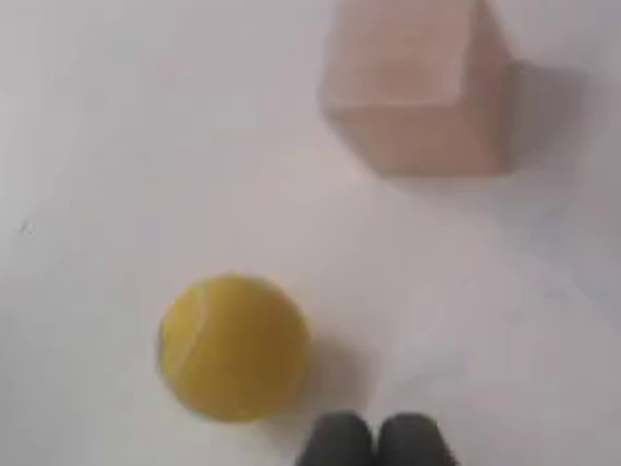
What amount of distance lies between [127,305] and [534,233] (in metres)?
0.18

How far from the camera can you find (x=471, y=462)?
1.297 ft

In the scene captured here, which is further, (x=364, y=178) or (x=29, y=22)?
(x=29, y=22)

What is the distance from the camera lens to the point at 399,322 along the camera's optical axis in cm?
43.2

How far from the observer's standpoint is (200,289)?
40.5 cm

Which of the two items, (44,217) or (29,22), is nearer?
(44,217)

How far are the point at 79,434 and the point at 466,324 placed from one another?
170 millimetres

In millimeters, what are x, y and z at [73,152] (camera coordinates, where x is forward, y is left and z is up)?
(539, 117, 40)

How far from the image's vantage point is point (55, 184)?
1.747 ft

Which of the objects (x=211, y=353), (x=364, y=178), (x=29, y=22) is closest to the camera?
(x=211, y=353)

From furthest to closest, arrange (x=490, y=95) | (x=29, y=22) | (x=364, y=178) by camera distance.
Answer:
1. (x=29, y=22)
2. (x=364, y=178)
3. (x=490, y=95)

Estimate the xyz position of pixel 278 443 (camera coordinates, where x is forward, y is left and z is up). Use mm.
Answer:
(426, 12, -83)

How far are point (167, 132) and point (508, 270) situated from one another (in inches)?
7.42

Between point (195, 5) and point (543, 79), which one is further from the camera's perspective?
point (195, 5)

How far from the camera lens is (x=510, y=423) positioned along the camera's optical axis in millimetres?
398

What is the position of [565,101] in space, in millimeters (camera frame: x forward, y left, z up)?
(455, -108, 56)

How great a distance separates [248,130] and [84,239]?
0.09 m

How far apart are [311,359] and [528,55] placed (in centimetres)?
16.5

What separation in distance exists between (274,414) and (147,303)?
8.7 cm

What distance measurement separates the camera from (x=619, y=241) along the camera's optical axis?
0.42m

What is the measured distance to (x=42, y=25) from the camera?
1.946 ft

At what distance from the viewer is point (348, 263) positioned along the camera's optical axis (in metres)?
0.45

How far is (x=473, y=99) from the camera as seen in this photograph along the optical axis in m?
0.41
